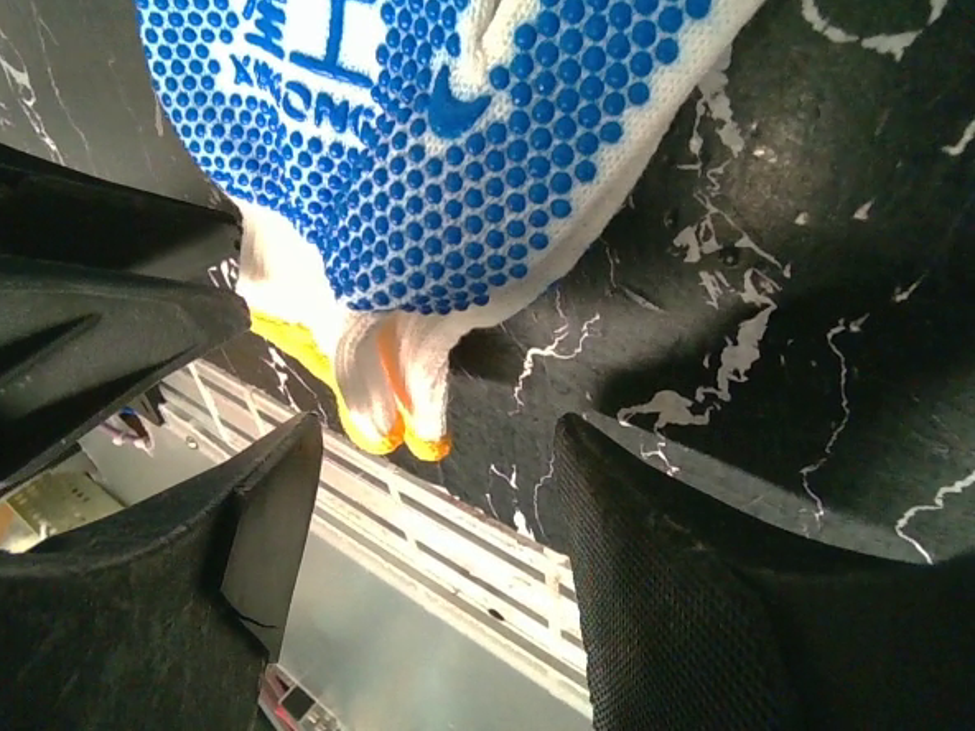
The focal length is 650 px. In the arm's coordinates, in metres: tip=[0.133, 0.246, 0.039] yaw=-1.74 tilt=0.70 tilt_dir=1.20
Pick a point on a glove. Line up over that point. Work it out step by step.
Glove: at (427, 117)
Going straight down, the gripper lands at: (442, 424)
Gap right in the image ~ -0.008 m
Gap up in the image ~ 0.070 m
Image right, in the arm's axes = (cos(yaw), sin(yaw)) = (cos(-1.74), sin(-1.74)) = (-0.168, -0.986)
Image up, in the arm's axes = (-sin(yaw), cos(yaw)) = (0.986, -0.168)
Move = gap right * image right + gap up * image up = -0.008 * (-0.168, -0.986) + 0.070 * (0.986, -0.168) = (0.070, -0.004) m
Goal = tip + move = (0.133, 0.246) + (0.070, -0.004) = (0.203, 0.242) m
Distance to move = sqrt(0.070**2 + (-0.004)**2) = 0.070 m
Lined up already (within 0.02 m)? 0.070 >= 0.02, so no
